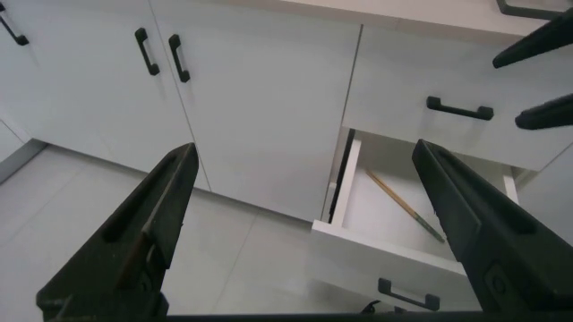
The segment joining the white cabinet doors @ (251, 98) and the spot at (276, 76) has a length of 90 mm.
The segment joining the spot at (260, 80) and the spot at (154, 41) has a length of 236 mm.
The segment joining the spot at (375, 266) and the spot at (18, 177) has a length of 1403 mm.
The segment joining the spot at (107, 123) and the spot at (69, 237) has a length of 458 mm.
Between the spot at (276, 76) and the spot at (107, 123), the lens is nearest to the spot at (276, 76).
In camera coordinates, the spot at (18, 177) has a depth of 1179 mm.
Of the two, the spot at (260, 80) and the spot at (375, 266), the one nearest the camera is the spot at (375, 266).
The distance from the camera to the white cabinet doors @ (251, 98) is 653 mm.
